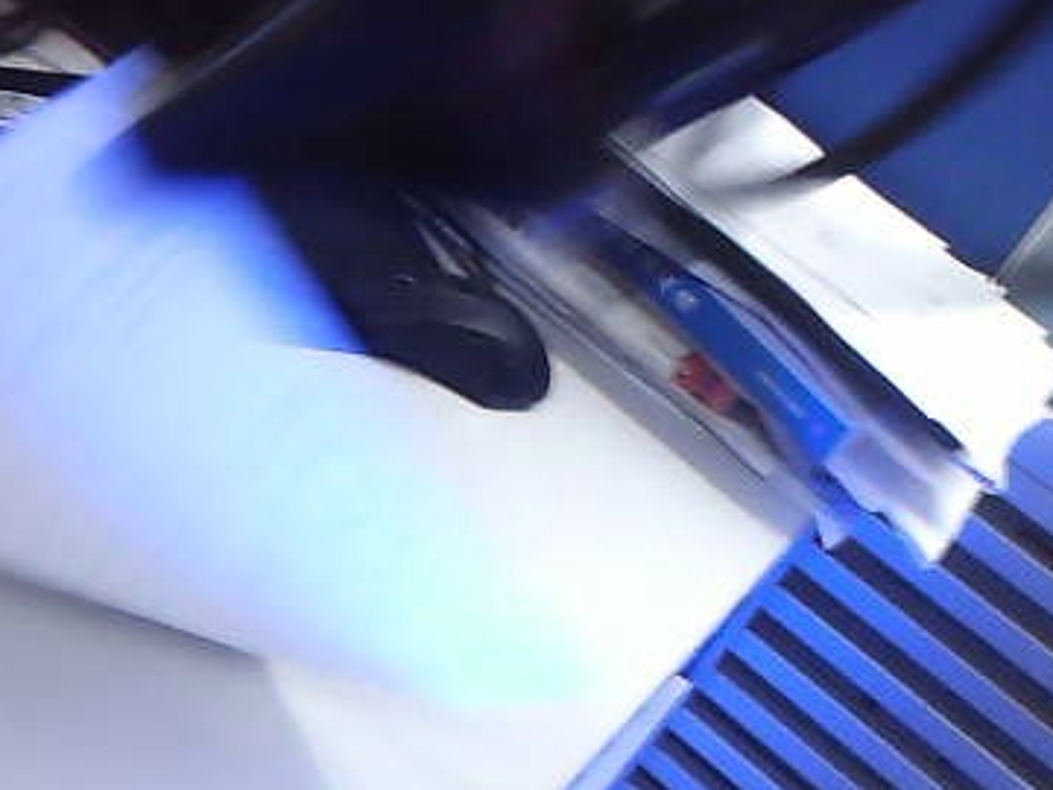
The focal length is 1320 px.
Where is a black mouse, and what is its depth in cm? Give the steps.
Position in the image: (446, 326)
Opposite edges: (352, 284), (548, 376)
Apparent size = √((548 − 352)² + (376 − 284)²) = 217 px
Physical size ≈ 10.9 cm
Distance = focal length × physical size ÷ apparent size = 1320 × 10.9 ÷ 217 = 66.3 cm
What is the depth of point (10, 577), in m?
0.409
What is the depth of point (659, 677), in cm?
54.6
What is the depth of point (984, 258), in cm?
95.3
